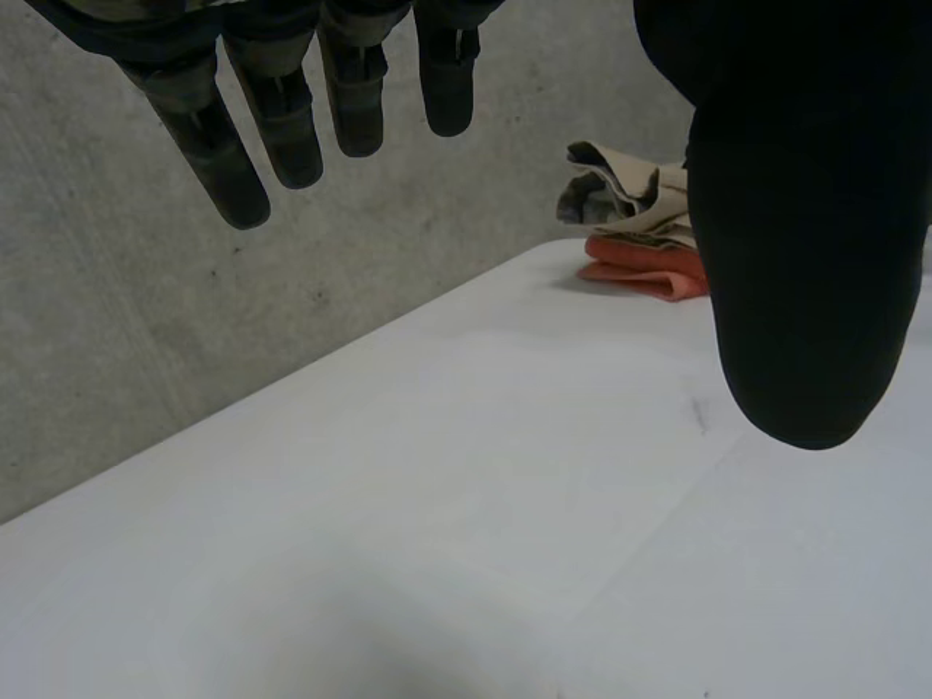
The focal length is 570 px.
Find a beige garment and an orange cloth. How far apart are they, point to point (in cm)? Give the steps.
Beige garment: at (642, 197), depth: about 61.2 cm
Orange cloth: at (672, 275), depth: about 58.4 cm
Gap across the image: about 9.1 cm
Depth gap = 61.2 - 58.4 = 2.8 cm
Straight-line distance = sqrt(gap across the image^2 + depth gap^2) = sqrt(9.1^2 + 2.8^2) = 9.5 cm
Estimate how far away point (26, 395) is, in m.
0.57
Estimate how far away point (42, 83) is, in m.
0.54
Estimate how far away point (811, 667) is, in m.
0.23
